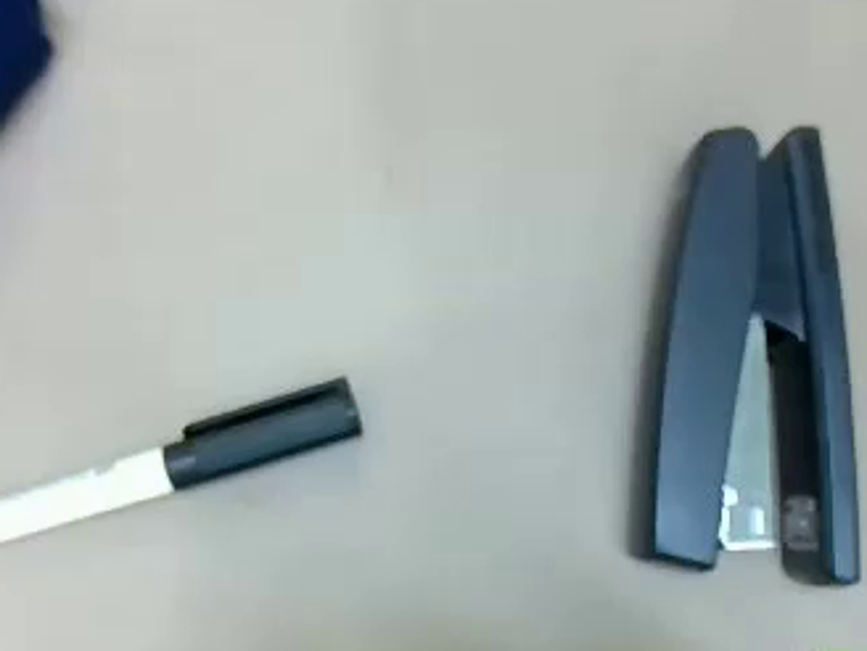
Operator: What would a ruler say the black stapler is, lengthwise? (in cm) Round it. Tell me briefly.
Robot: Looks like 11 centimeters.
Operator: Tell me the distance from the camera to the black stapler. (in cm) Round it. Tell me briefly.
Robot: Looks like 24 centimeters.
